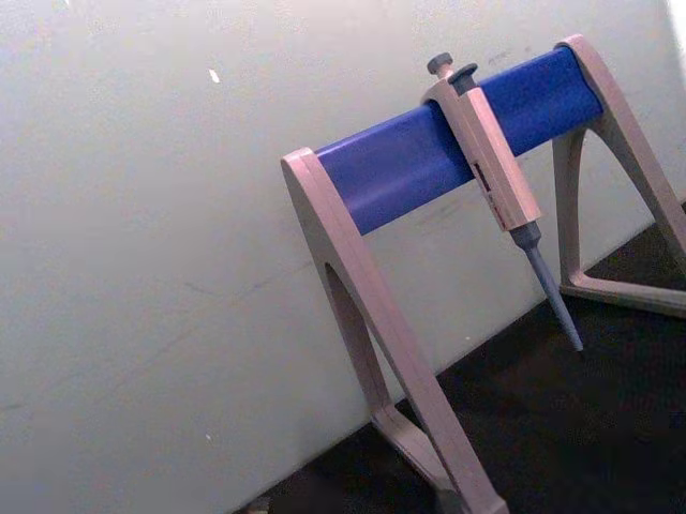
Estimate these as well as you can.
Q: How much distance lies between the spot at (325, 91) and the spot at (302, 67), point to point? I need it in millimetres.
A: 27
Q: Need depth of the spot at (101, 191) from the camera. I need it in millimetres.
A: 328
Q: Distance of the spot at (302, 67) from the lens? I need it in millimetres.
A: 363
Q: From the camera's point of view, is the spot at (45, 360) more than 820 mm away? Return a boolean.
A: false
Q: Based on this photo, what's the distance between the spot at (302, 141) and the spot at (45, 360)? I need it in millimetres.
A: 278
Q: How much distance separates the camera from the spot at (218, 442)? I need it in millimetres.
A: 397
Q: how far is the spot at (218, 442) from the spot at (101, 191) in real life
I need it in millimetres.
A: 249
